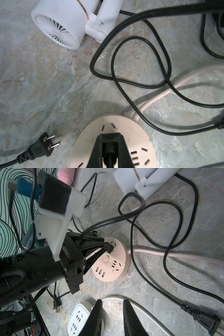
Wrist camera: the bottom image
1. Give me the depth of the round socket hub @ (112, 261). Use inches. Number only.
9.3
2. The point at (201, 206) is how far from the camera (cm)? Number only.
18.7
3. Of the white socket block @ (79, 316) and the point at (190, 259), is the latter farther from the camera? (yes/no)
No
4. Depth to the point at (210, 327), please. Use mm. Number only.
150
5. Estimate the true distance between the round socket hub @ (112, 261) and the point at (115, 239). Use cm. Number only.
5.2
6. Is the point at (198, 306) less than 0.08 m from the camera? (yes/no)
No
